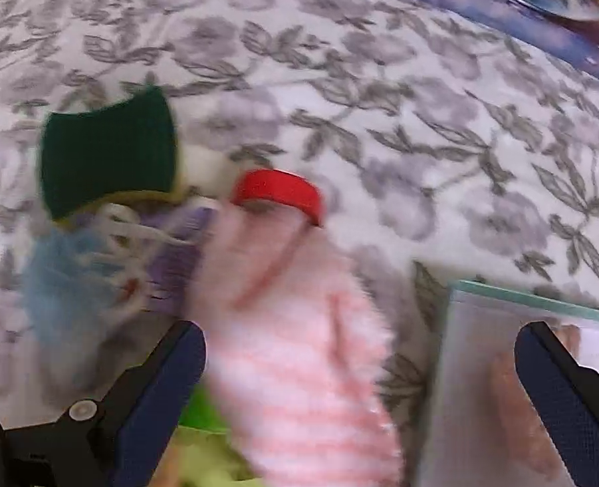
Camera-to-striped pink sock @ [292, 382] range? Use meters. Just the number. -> 0.164
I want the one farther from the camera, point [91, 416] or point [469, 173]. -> point [469, 173]
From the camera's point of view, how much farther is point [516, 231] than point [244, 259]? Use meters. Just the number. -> 0.092
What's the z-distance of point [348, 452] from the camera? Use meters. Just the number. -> 0.175
